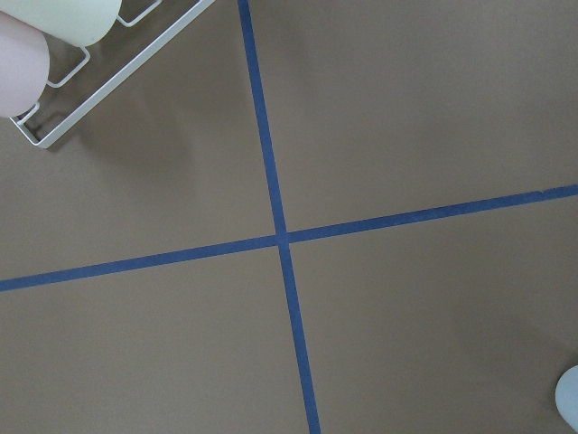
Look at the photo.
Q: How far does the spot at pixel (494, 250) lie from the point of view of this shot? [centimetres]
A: 36.3 centimetres
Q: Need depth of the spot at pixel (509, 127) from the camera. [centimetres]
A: 36.6 centimetres
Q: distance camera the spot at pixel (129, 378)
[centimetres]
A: 36.9 centimetres
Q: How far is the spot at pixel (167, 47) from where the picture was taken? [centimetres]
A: 37.6 centimetres
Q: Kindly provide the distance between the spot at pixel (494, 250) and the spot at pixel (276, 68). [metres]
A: 0.249 metres
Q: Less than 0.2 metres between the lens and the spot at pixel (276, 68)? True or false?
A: False
